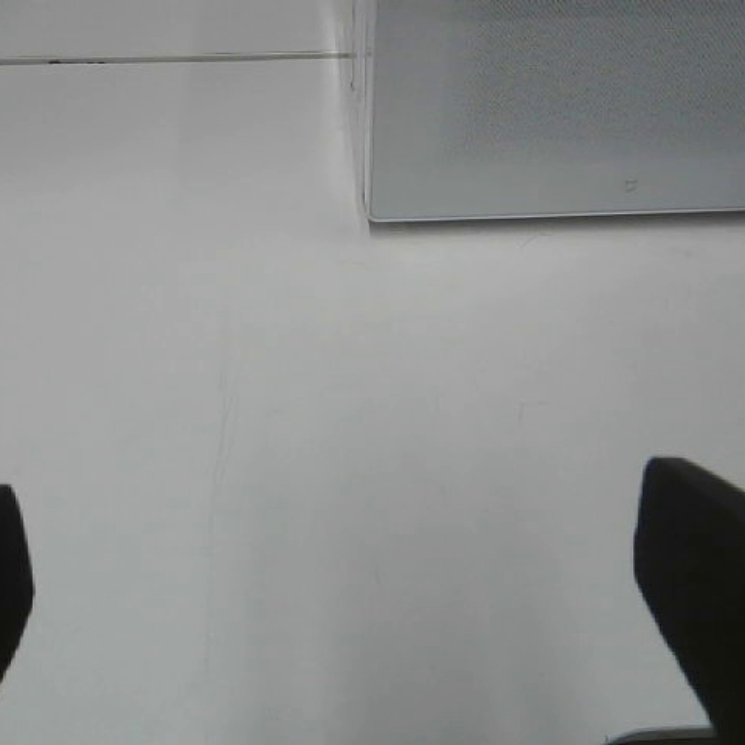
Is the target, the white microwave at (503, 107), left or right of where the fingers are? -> Pretty sure it's right.
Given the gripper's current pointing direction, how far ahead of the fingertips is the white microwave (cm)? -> 36.7 centimetres in the pointing direction.
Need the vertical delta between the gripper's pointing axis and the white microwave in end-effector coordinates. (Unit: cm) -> 3.9 centimetres up in the wrist view.
